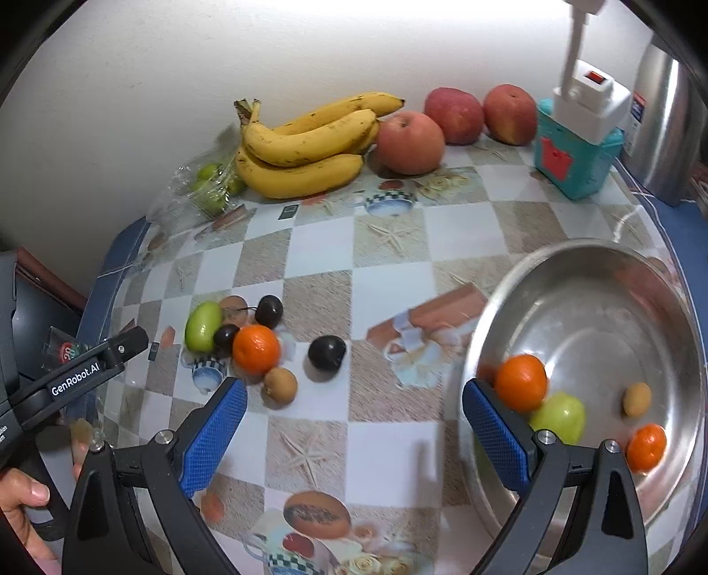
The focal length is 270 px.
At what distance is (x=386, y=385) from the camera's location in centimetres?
18.3

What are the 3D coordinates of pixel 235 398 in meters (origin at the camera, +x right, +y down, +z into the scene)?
(-0.048, 0.039, 0.100)

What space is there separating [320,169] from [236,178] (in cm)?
14.2

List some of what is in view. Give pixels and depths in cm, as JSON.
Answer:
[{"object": "tangerine", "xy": [255, 348], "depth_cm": 19.1}, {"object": "dark plum", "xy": [226, 337], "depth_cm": 21.7}, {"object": "desk", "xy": [390, 266], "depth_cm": 22.1}, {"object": "small brown fruit", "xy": [279, 385], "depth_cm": 18.3}, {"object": "steel bowl", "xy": [571, 266], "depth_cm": 15.3}, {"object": "checked tablecloth", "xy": [390, 447], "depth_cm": 16.4}]

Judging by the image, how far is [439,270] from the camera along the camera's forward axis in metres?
0.207

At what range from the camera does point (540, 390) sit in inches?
4.92

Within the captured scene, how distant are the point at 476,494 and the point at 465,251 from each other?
0.179 m

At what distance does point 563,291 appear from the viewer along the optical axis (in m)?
0.161

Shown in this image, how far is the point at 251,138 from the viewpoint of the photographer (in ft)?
0.877

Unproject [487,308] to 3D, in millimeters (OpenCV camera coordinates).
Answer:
(83, 3, 153)

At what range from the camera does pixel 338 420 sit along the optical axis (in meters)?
0.182

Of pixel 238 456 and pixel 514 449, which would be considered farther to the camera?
pixel 238 456

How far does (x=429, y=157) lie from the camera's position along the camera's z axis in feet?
0.764

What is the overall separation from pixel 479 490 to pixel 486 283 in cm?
14.7

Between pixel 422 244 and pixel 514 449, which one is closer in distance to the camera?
pixel 514 449

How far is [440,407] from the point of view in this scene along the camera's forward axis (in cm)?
16.6

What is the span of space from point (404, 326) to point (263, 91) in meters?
0.379

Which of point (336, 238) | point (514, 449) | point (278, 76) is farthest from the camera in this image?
point (278, 76)
